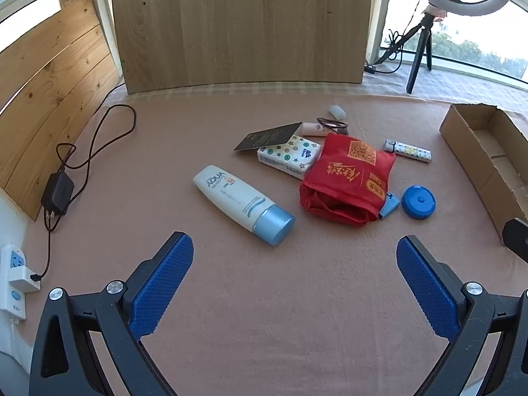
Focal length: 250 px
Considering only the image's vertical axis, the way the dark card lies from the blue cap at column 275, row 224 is up.
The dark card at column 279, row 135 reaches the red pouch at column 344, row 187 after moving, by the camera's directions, 7.9 cm to the right, 6.7 cm down and 6.2 cm back.
